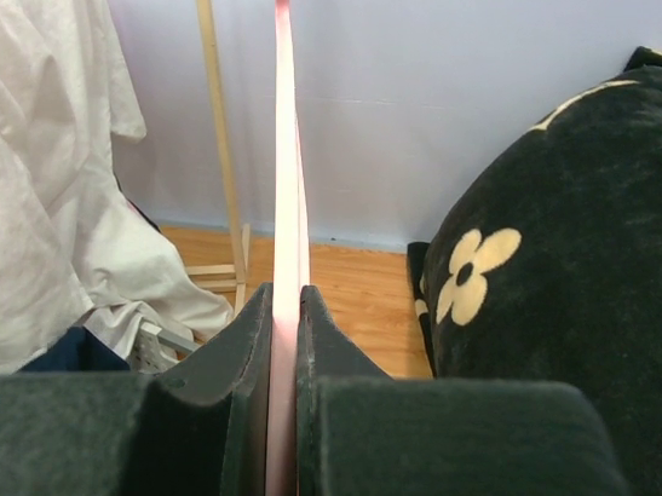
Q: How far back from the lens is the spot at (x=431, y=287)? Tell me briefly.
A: The depth of the spot at (x=431, y=287) is 20.7 in.
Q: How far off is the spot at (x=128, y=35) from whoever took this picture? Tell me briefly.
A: In camera coordinates, the spot at (x=128, y=35) has a depth of 26.1 in.
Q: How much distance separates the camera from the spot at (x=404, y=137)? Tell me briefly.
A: The depth of the spot at (x=404, y=137) is 27.1 in.
